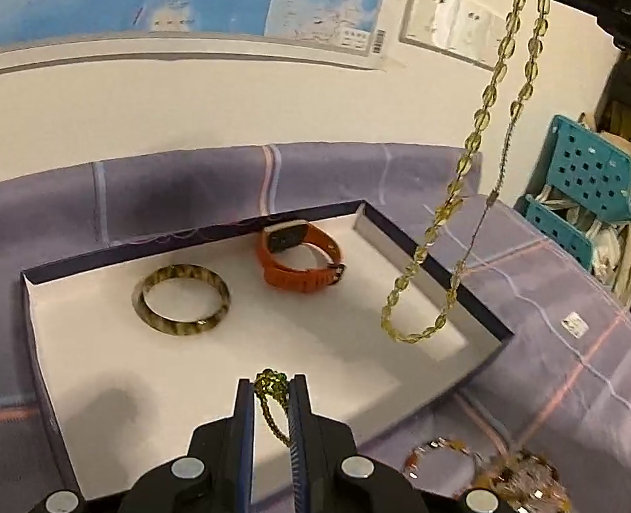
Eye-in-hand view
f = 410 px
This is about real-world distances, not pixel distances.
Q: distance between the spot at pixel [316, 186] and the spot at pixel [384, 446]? The distance separating the spot at pixel [316, 186] and the spot at pixel [384, 446] is roughly 299 millimeters.
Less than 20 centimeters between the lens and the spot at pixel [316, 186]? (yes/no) No.
